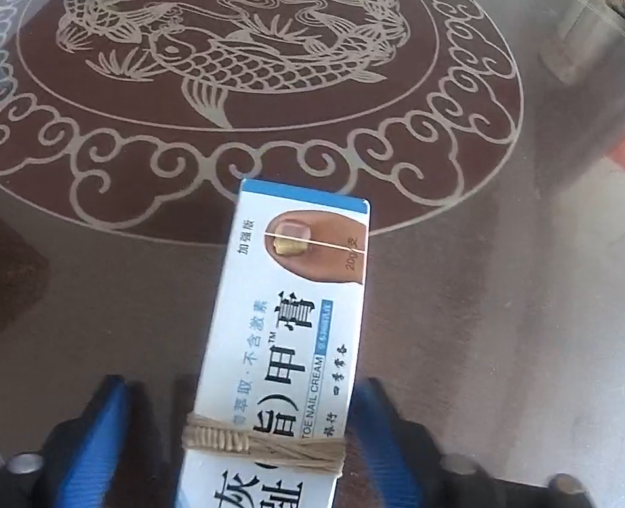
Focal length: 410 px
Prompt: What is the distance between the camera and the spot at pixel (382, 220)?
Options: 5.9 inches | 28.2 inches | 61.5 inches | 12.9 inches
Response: 5.9 inches

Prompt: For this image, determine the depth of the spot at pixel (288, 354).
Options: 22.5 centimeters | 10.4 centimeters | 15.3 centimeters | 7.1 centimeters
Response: 10.4 centimeters

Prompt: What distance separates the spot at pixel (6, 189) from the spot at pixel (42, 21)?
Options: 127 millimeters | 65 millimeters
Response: 127 millimeters

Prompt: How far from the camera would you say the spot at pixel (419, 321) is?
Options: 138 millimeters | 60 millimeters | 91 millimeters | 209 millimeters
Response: 138 millimeters

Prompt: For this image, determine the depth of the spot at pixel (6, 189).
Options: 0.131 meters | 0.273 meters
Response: 0.131 meters

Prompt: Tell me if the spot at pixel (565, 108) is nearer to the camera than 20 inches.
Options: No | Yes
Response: Yes

